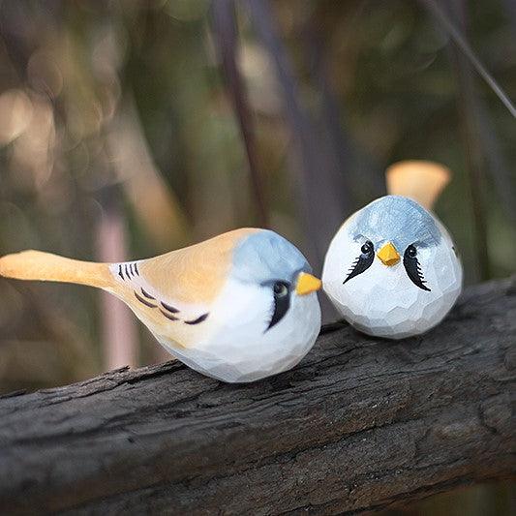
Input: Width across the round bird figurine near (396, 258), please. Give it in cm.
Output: Probably around 4 cm.
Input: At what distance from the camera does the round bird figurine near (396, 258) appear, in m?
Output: The camera is 0.35 m from the round bird figurine near (396, 258).
